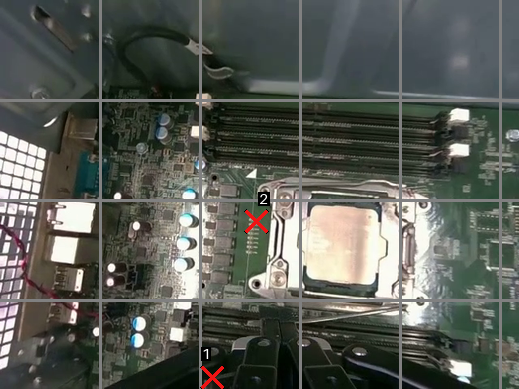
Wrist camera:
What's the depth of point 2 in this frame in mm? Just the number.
197
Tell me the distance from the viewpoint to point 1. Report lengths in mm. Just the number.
104
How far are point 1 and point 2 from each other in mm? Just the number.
104
